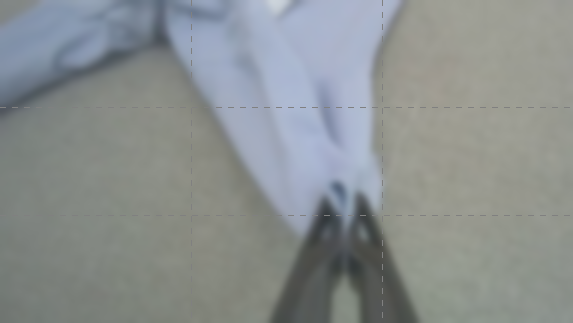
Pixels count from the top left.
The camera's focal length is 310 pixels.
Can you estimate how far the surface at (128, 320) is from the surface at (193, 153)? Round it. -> 4 inches
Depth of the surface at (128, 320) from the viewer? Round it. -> 7 inches
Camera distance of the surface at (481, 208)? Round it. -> 6 inches
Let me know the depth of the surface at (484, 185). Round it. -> 7 inches
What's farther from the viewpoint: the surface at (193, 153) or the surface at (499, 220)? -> the surface at (193, 153)
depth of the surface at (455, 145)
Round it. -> 7 inches
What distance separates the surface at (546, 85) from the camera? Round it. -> 8 inches
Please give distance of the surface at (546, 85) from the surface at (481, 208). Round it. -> 4 inches
